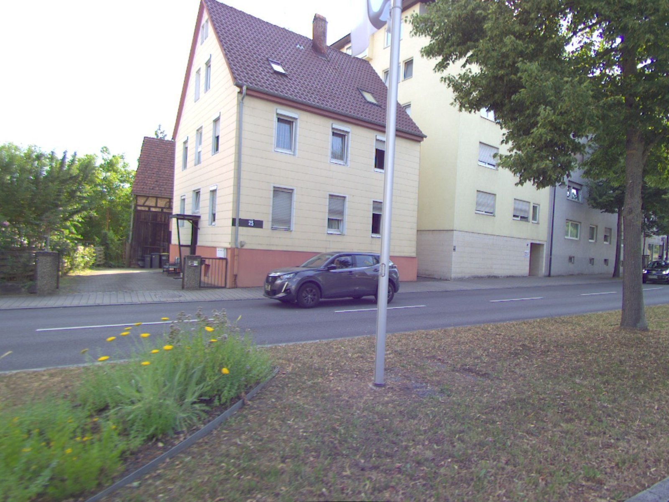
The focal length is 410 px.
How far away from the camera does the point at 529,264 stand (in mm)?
28399

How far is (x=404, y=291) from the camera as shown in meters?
13.1

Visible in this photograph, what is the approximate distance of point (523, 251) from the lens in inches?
1037

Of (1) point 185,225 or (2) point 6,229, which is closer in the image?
(2) point 6,229

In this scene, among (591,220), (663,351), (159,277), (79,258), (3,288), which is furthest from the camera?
(591,220)

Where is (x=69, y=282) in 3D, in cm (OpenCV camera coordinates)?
(-899, 103, 1437)

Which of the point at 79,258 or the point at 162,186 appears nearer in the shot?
the point at 79,258

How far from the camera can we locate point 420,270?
23.7 meters

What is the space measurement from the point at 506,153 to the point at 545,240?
25.4m

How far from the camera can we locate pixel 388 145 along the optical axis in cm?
425

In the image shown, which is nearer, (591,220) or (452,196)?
(452,196)

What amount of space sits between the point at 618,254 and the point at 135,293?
12.3 meters

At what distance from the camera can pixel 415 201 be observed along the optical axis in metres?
20.3

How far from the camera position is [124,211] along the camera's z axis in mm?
29034

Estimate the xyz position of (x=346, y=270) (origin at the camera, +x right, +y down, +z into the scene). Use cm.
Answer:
(35, 56, 1200)

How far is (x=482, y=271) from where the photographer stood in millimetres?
23865

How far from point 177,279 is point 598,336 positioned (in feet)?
48.7

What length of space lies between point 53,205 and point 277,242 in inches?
338

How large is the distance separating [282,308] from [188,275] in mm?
5329

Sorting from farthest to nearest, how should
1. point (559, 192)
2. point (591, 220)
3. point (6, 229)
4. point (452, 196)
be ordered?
point (591, 220) → point (559, 192) → point (452, 196) → point (6, 229)

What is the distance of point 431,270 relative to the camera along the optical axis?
23.1 m

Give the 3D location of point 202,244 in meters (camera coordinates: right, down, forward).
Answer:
(-5.55, -0.24, 17.56)

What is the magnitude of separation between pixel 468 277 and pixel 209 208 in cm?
1366
